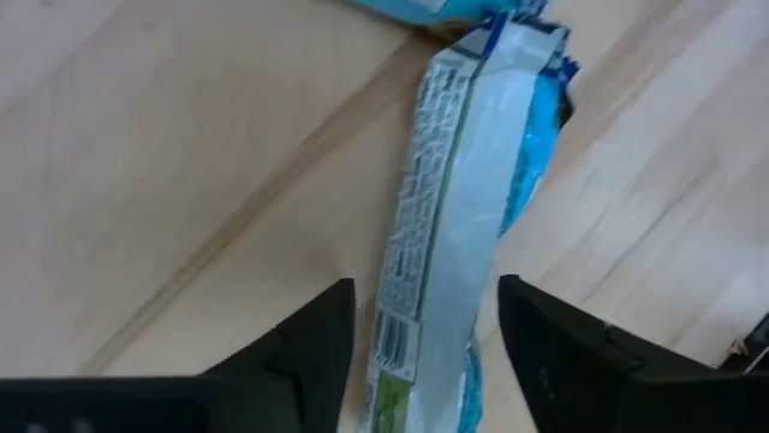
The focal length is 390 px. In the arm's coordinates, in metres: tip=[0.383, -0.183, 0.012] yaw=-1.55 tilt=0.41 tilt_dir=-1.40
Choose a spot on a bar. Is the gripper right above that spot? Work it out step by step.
Bar: at (463, 229)
Going straight down, the gripper lands at: (423, 288)
Error right in the picture ≈ 0.004 m
Error up in the picture ≈ 0.021 m
Picture right, in the arm's axes = (cos(yaw), sin(yaw)) = (cos(-1.55), sin(-1.55)) = (0.021, -1.000)
Picture up, in the arm's axes = (-sin(yaw), cos(yaw)) = (1.000, 0.021)
Move = error right × picture right + error up × picture up = 0.004 × (0.021, -1.000) + 0.021 × (1.000, 0.021) = (0.021, -0.004) m
Target = tip + move = (0.383, -0.183) + (0.021, -0.004) = (0.404, -0.187) m
Length of the move = √(0.021² + (-0.004)²) = 0.021 m
Lined up (within 0.02 m)? 0.021 ≥ 0.02, so no
